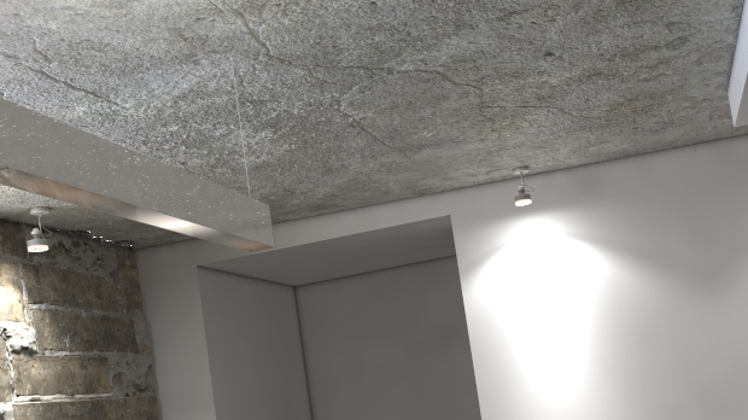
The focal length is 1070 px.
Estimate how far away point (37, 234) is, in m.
4.115
